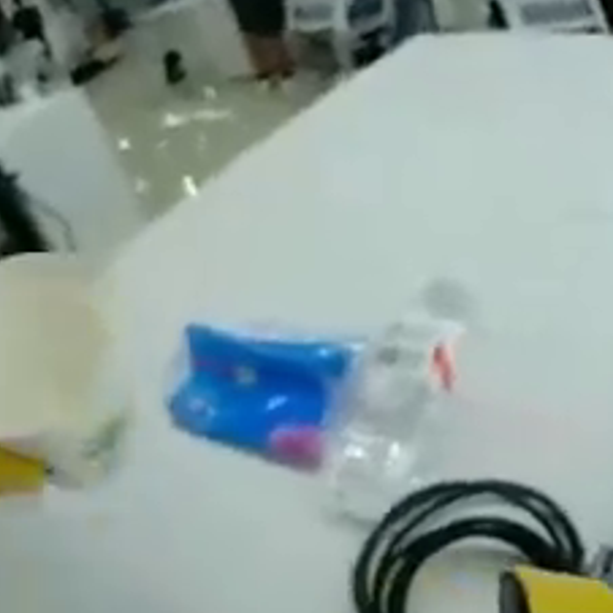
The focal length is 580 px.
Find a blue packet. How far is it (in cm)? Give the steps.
Location: (259, 389)
Edges: (247, 451), (274, 335)
Span in pixels = √((274 - 247)² + (451 - 335)²) = 119 px
Physical span ≈ 7.8 cm
Distance = focal length × physical span / span in pixels = 580 × 7.8 / 119 = 38.0 cm
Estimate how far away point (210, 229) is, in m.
0.630
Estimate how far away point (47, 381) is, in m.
0.173
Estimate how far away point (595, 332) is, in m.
0.324
